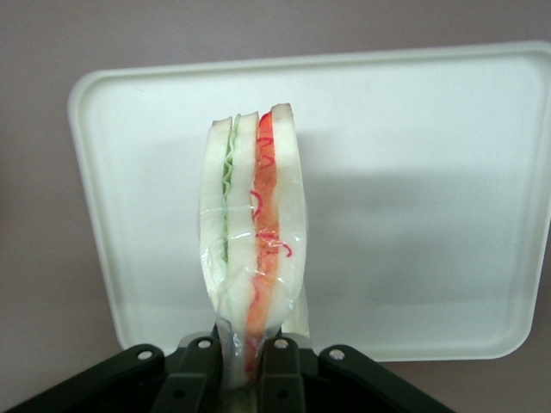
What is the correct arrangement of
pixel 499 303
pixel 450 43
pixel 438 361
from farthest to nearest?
pixel 438 361 > pixel 499 303 > pixel 450 43

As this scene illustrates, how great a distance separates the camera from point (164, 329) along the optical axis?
320 millimetres

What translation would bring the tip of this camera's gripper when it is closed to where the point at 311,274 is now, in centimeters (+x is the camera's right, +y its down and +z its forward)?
(4.2, 0.4, 13.4)

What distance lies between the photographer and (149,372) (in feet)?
0.34

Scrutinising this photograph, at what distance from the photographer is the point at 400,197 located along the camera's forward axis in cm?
27.5

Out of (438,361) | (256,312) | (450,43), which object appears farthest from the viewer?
(438,361)

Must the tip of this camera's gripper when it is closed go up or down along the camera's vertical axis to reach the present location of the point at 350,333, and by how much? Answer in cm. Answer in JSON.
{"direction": "down", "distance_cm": 6.3}

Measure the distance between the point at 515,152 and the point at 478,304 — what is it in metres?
0.14

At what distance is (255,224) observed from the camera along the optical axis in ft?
0.46

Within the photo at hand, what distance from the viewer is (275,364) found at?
0.342 ft

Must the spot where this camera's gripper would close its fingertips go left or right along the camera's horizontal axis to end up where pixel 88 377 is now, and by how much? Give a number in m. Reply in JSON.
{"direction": "left", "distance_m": 0.044}

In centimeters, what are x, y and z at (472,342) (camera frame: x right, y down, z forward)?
(18.3, 12.4, 31.2)

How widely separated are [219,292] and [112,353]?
10.68 inches

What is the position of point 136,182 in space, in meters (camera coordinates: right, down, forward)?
(-0.119, -0.024, 0.281)

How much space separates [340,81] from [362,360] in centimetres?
20.7

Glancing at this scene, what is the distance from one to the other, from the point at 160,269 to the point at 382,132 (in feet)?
0.74

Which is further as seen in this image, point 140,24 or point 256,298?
point 140,24

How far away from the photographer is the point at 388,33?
0.24 metres

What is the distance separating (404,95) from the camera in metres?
0.25

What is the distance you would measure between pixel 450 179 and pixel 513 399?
9.42 inches

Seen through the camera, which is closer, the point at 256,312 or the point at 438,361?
the point at 256,312

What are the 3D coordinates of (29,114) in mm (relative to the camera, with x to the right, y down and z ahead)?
(-203, -79, 271)

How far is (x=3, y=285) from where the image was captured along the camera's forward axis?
0.32 m

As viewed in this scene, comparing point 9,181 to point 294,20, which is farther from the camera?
point 9,181

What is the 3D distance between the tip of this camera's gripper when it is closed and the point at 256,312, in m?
0.04

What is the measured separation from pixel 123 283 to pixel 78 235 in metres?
0.06

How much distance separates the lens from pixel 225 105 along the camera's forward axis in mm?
260
